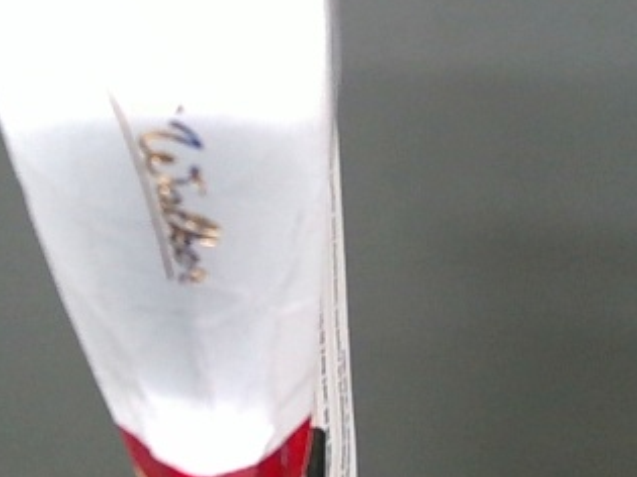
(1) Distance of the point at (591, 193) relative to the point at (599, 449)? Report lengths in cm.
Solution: 17.7 cm
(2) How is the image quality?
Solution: Blurry, with the top overexposed
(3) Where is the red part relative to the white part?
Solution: The red part is below the white part, at the bottom of the photo.
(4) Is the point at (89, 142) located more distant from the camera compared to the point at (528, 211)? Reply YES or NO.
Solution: NO
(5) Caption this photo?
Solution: A white package with script-style lettering and a red end, seen close up against a grey surface.
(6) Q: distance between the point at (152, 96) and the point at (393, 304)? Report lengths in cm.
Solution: 44.7 cm
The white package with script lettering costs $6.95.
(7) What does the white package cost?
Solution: $6.95
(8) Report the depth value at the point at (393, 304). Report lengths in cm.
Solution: 51.7 cm
